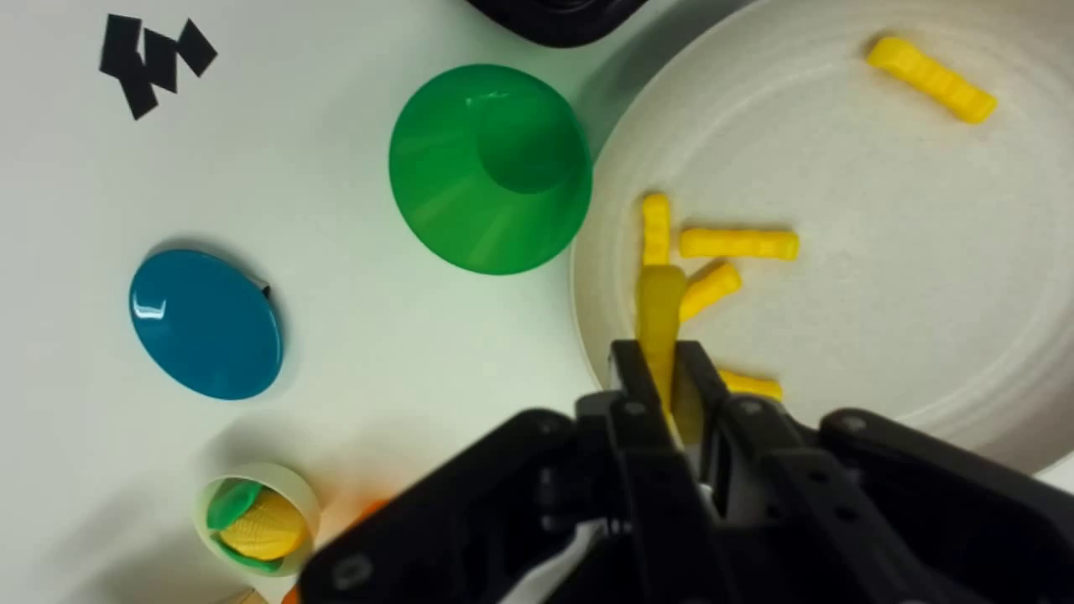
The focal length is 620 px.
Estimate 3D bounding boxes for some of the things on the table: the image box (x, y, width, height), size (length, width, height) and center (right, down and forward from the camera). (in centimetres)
- green plastic cup: [389, 65, 203, 209]; [7.7, 7.0, 7.4]; [-1.5, -6.1, 26.8] cm

